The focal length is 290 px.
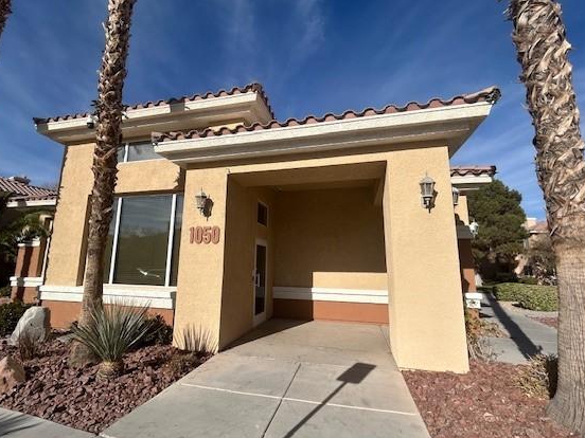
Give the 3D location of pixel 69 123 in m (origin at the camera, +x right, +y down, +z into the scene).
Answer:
(-7.33, -3.14, 9.01)

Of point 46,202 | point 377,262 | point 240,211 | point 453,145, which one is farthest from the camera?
point 46,202

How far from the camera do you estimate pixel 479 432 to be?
3.75 metres

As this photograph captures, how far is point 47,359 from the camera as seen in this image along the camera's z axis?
18.4 feet

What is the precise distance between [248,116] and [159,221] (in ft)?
13.4

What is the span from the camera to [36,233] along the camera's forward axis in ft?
34.6

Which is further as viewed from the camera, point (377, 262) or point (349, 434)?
point (377, 262)

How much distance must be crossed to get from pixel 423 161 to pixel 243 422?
564cm

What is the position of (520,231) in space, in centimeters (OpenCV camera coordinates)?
(2112, 113, 2837)

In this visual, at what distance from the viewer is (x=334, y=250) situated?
986 cm

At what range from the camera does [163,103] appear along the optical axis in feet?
28.1

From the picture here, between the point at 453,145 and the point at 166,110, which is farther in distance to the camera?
the point at 166,110

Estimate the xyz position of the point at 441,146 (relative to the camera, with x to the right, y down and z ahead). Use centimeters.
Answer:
(301, -148, 610)

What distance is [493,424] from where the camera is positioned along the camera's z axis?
3892 mm

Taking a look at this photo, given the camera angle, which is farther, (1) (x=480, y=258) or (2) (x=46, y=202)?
(1) (x=480, y=258)

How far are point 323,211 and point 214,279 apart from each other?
4.85 m

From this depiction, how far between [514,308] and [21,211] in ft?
79.7

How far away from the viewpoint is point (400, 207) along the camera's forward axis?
6074 millimetres

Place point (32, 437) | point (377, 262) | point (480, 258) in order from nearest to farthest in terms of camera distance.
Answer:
point (32, 437) < point (377, 262) < point (480, 258)

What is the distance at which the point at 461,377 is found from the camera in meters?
5.34

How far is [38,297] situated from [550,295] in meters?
21.6

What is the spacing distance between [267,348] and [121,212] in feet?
19.9

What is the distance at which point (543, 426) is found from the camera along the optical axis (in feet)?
12.6
